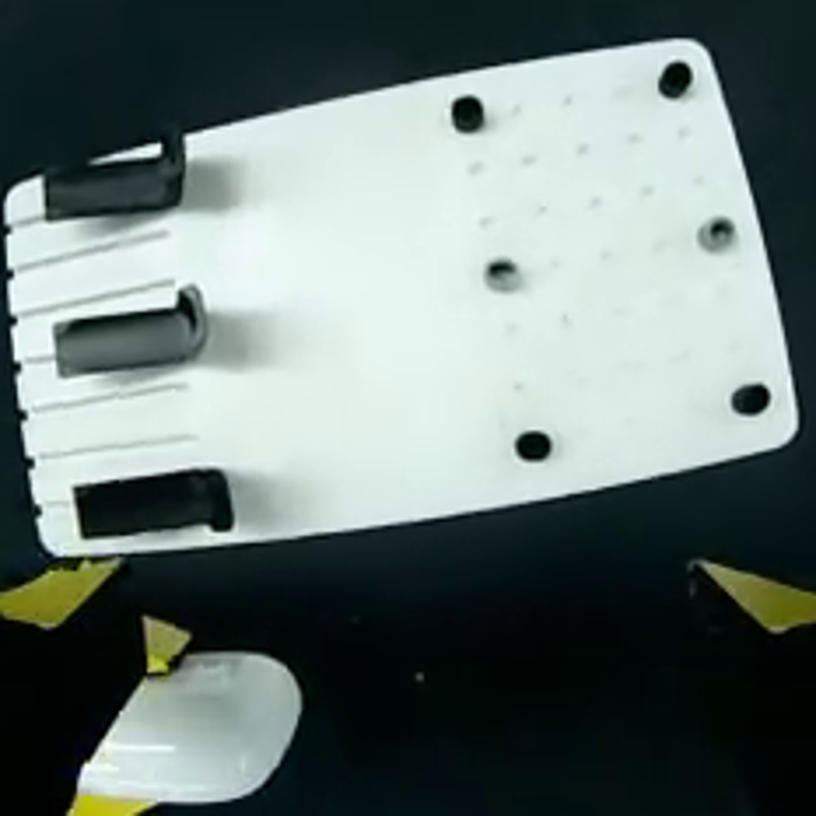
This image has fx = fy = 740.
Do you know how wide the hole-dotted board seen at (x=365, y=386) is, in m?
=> The breadth of the hole-dotted board seen at (x=365, y=386) is about 0.157 meters.
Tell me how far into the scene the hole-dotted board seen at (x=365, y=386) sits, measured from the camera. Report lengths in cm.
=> The range from the camera to the hole-dotted board seen at (x=365, y=386) is 26.0 centimeters.
